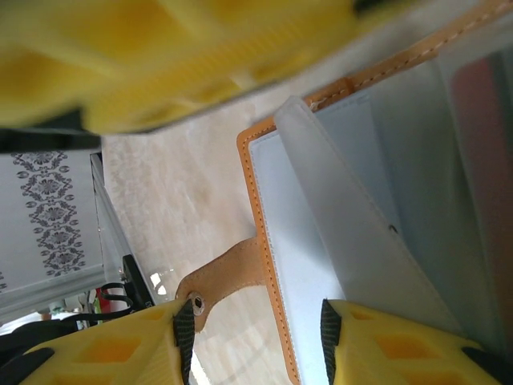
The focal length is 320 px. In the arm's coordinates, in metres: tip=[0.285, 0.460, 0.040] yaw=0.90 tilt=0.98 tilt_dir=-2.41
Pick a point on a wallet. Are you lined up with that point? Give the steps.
Wallet: at (378, 174)
Going straight down, the gripper lands at: (315, 289)
Gap right in the picture ≈ 0.018 m
Gap up in the picture ≈ 0.044 m
Picture right, in the arm's axes = (cos(yaw), sin(yaw)) = (cos(0.90), sin(0.90)) = (0.622, 0.783)
Picture up, in the arm's axes = (-sin(yaw), cos(yaw)) = (-0.783, 0.622)
Move = gap right × picture right + gap up × picture up = 0.018 × (0.622, 0.783) + 0.044 × (-0.783, 0.622) = (-0.023, 0.041) m
Goal = tip + move = (0.285, 0.460) + (-0.023, 0.041) = (0.262, 0.501) m
Length of the move = √((-0.023)² + 0.041²) = 0.047 m
Lined up (within 0.02 m)? 0.047 ≥ 0.02, so no
